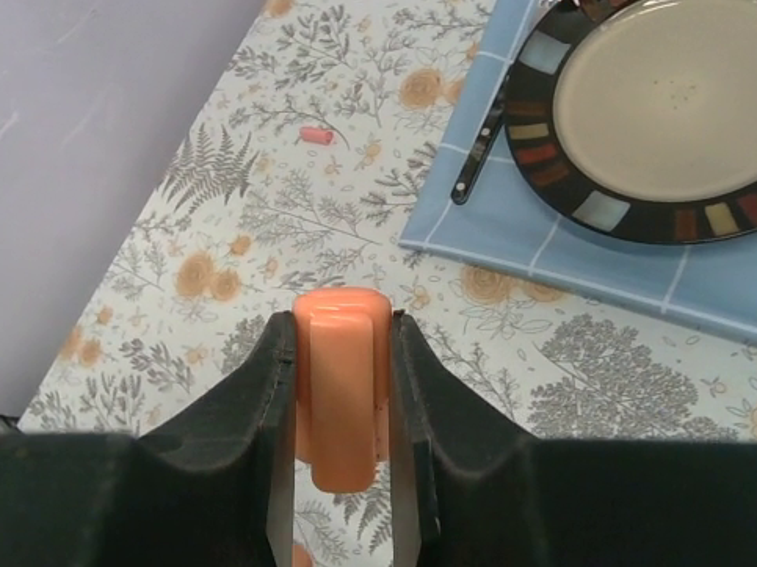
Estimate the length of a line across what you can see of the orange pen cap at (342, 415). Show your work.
Actual size ~ 4.8 cm
Endpoints: (342, 287), (342, 492)
Apparent size = 492 - 287 = 205 px
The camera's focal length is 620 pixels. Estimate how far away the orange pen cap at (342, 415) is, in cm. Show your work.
Distance = focal length * actual size / apparent size = 620 * 4.8 / 205 = 14.5 cm
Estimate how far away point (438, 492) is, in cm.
6.7
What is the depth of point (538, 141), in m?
0.42
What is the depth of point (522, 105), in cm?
43.8
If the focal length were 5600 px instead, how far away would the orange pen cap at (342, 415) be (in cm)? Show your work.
Distance = focal length * actual size / apparent size = 5600 * 4.8 / 205 = 131.1 cm
